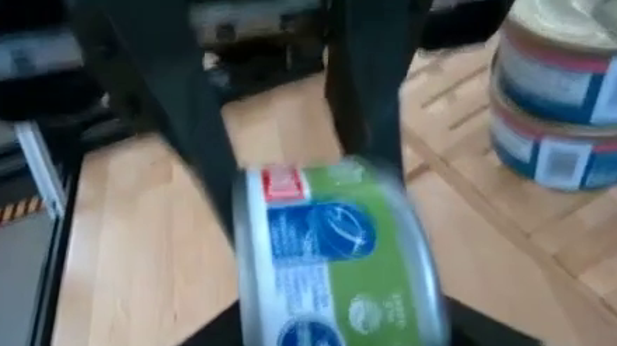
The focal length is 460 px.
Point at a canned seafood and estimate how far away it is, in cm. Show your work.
Location: (345, 329)
Edge pixels: (244, 336), (444, 320)
Apparent size = sqrt((444 - 244)^2 + (336 - 320)^2) = 201 px
Actual size ≈ 3.4 cm
Distance from the camera = focal length * actual size / apparent size = 460 * 3.4 / 201 = 7.8 cm
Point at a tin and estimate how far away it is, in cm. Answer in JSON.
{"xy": [577, 158], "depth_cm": 19.9}
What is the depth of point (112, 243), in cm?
53.3
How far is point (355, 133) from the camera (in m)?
0.13
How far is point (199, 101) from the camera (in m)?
0.12
